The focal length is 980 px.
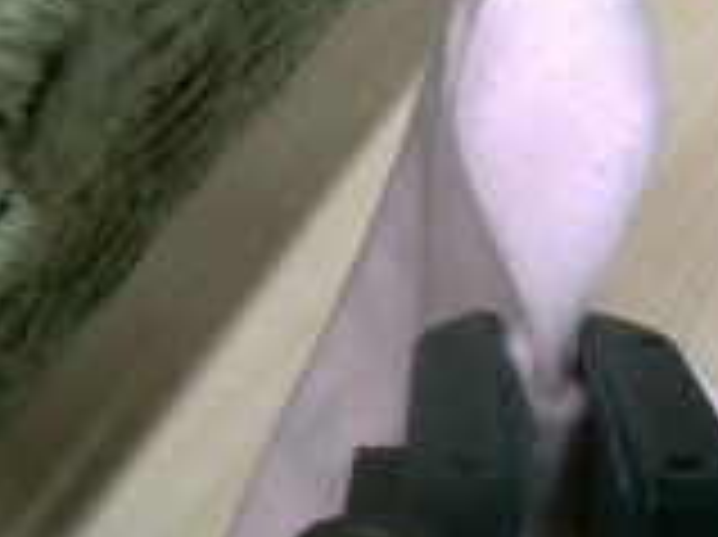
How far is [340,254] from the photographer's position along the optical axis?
0.225 m

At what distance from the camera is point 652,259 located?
24.4cm

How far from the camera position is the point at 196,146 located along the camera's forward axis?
0.193m

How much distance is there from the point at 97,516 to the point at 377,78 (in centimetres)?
11.7

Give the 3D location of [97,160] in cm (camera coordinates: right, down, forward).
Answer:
(-3.6, -1.5, 14.1)

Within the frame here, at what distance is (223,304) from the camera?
21.7 centimetres

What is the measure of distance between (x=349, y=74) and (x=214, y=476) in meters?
0.097

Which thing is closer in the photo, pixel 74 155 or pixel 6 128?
pixel 6 128

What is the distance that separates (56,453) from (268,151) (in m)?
0.080

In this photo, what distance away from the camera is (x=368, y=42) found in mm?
238

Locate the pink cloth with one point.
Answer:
(562, 110)

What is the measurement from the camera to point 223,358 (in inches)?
8.47

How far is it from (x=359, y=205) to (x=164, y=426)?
0.216 feet

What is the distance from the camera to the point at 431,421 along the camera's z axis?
0.087 meters

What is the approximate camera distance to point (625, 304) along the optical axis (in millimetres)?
239

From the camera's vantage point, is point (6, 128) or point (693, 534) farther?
point (6, 128)

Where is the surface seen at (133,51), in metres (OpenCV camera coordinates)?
(-0.027, -0.026, 0.124)
